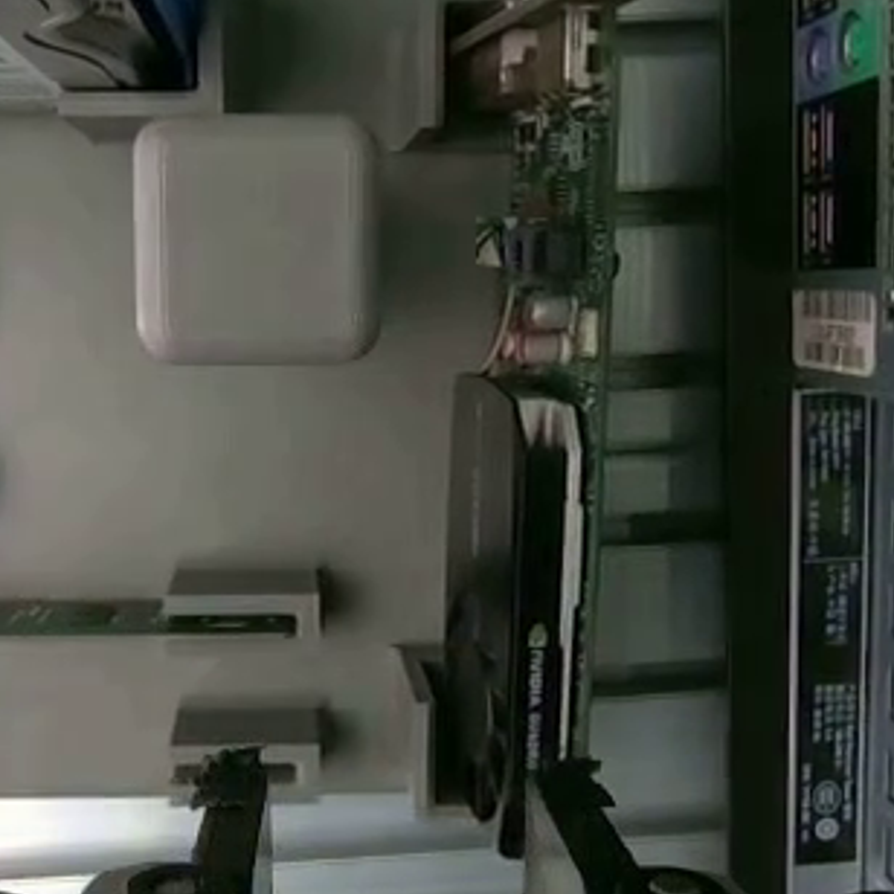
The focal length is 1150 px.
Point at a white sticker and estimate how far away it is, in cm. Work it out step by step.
Pixel: (837, 320)
Edge pixels: (834, 291), (834, 372)
Apparent size = 372 - 291 = 81 px
Real size ≈ 1.7 cm
Depth = focal length × real size / apparent size = 1150 × 1.7 / 81 = 24.1 cm
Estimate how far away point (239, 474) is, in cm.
27.9
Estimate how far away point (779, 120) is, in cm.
25.9
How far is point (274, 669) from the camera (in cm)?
28.6
